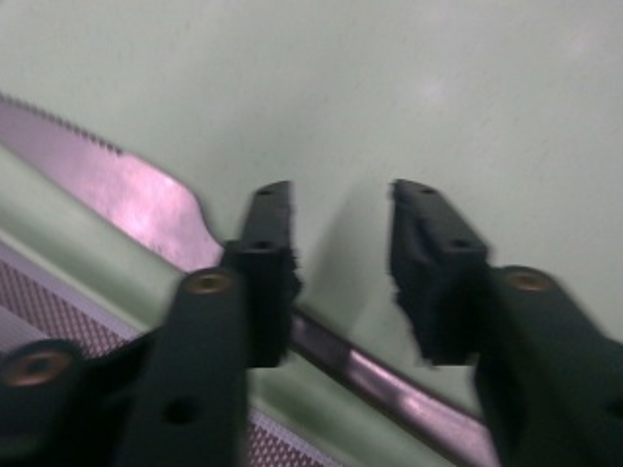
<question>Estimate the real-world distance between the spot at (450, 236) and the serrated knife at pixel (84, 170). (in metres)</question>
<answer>0.116</answer>
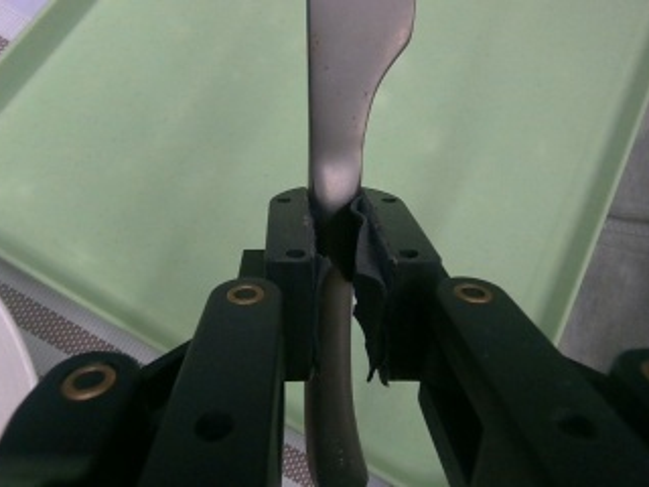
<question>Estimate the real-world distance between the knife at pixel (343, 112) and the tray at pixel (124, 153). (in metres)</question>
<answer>0.131</answer>
